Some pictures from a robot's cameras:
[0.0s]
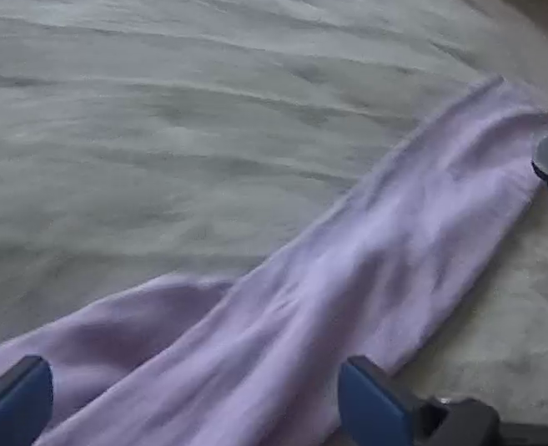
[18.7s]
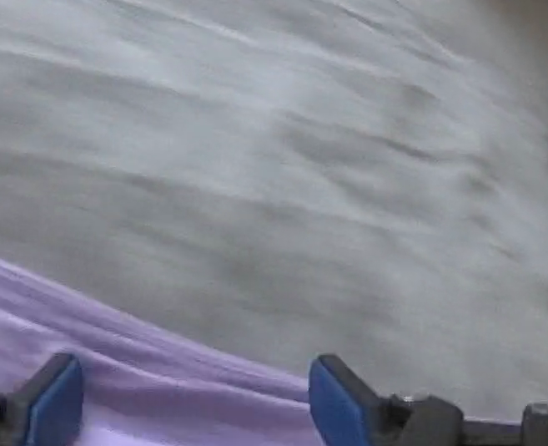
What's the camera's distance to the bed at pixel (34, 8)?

Approx. 24.3 cm.

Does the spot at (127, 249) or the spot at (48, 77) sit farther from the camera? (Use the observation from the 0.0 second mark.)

The spot at (48, 77).

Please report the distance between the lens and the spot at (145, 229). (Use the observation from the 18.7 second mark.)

Approx. 20.6 cm.

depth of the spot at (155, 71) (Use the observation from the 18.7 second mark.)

Approx. 25.9 cm.

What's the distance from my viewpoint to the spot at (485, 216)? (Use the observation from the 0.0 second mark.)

Approx. 33.9 cm.

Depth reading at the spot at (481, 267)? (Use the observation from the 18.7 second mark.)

Approx. 31.1 cm.

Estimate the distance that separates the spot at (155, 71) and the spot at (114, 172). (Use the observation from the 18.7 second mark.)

Approx. 6.7 cm.

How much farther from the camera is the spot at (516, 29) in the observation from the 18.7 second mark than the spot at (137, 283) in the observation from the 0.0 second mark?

38.5 cm.

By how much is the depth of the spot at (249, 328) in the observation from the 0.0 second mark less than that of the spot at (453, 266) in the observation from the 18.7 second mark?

8.9 cm.

